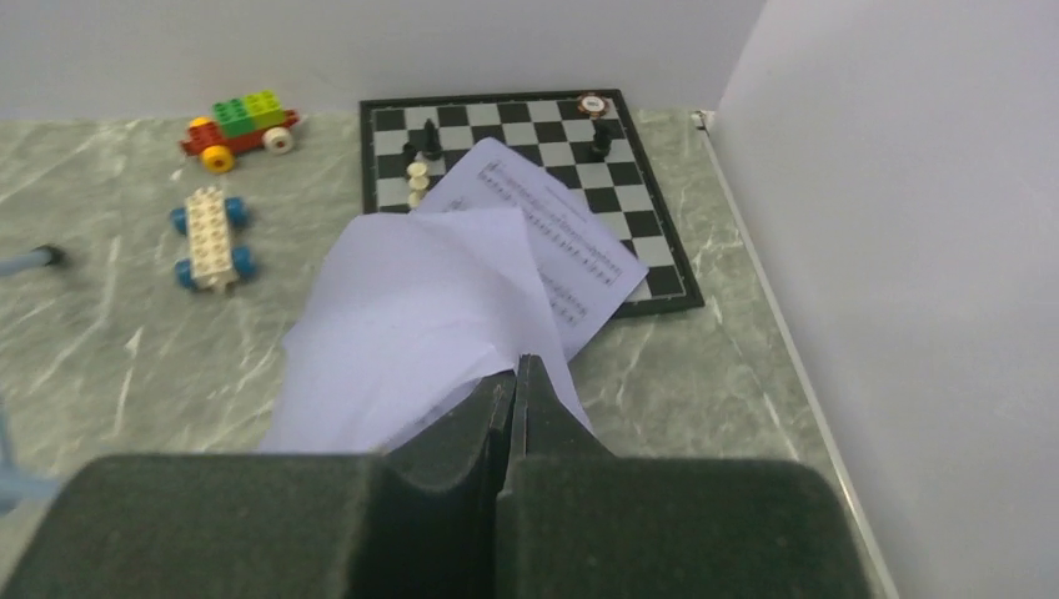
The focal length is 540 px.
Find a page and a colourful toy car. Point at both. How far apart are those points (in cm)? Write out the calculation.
Page: at (590, 271), depth ~ 51.6 cm
Colourful toy car: at (251, 124), depth ~ 56.3 cm
Offset in the image plane ~ 38.3 cm
Depth offset = 56.3 - 51.6 = 4.7 cm
Straight-line distance = sqrt(offset in the image plane**2 + depth offset**2) = sqrt(38.3**2 + 4.7**2) = 38.6 cm
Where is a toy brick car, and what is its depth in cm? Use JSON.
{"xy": [211, 215], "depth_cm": 51.0}
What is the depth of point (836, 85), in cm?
49.6
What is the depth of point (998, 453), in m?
0.368
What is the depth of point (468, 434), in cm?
8.8
